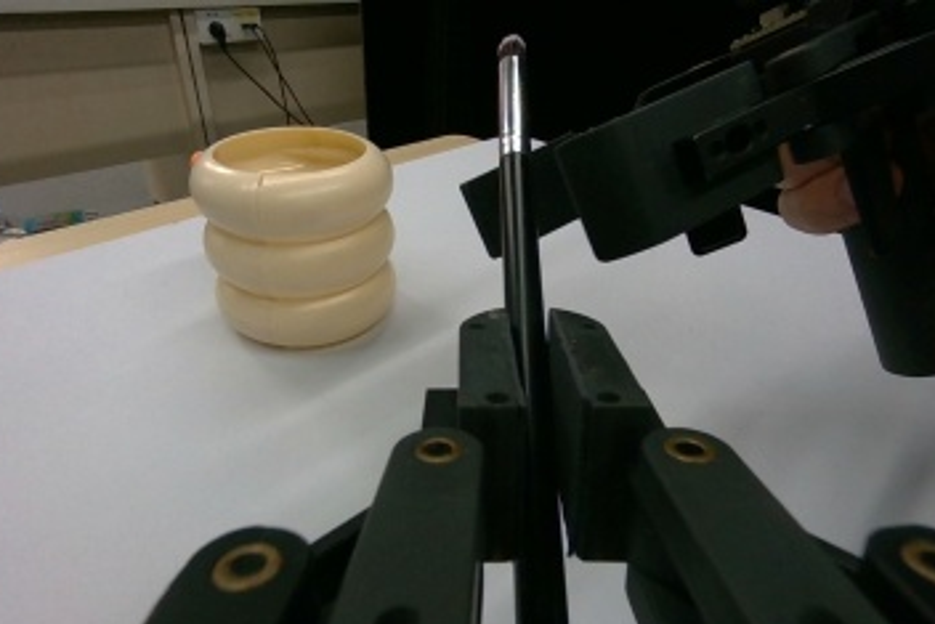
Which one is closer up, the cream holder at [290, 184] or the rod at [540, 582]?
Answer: The rod
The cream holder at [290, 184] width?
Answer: About 3.7 in
